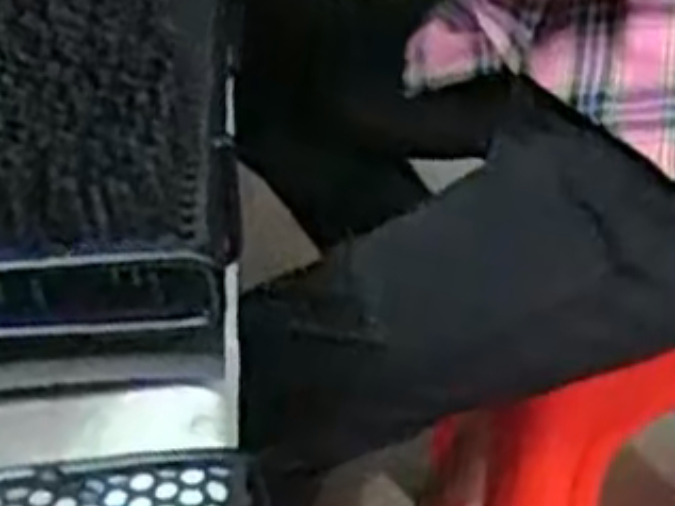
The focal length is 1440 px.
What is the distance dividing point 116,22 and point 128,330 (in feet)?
0.616

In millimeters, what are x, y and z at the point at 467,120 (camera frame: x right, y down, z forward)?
(104, -107, 1149)

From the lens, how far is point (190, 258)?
677 mm

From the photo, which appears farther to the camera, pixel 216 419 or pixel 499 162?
pixel 499 162

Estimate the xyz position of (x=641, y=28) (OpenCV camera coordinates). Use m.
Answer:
(0.196, -0.145, 0.913)

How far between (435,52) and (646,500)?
1.967 ft

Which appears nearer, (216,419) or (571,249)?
(216,419)

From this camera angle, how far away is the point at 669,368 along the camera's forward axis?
1033mm

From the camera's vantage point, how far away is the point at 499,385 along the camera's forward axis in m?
0.929

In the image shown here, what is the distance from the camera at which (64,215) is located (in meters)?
0.666

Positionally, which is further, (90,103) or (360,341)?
(360,341)

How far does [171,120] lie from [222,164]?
0.036 meters

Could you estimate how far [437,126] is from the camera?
116.4 cm

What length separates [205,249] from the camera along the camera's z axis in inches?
27.03

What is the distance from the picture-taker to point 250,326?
91.0 cm

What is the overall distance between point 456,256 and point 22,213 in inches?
12.70

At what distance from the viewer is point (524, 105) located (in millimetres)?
1106

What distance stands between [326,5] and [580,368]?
39.0 cm

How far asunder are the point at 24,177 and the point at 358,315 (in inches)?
11.92

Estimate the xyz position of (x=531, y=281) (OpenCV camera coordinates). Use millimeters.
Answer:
(120, 18, 884)

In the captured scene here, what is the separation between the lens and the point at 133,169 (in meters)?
0.694
